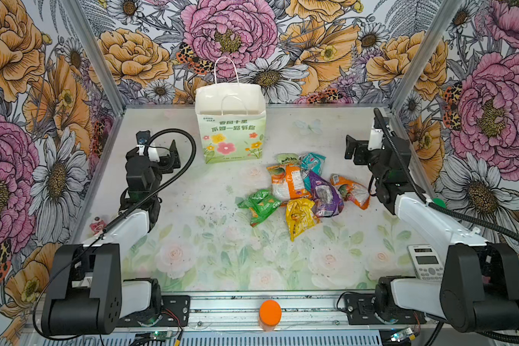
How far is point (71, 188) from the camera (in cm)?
93.4
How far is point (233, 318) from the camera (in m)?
0.748
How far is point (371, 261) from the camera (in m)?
0.838
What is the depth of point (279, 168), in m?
0.962
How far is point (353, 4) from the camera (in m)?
0.948
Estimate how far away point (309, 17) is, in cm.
98.1
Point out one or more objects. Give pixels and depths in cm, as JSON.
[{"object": "green snack packet", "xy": [261, 205], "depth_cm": 86.8}, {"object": "yellow snack packet", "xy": [301, 217], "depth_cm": 85.3}, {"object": "orange round button", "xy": [270, 311], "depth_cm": 67.8}]
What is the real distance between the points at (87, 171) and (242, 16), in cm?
76.9
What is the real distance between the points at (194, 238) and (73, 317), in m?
0.477
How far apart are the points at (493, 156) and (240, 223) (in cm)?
73.9
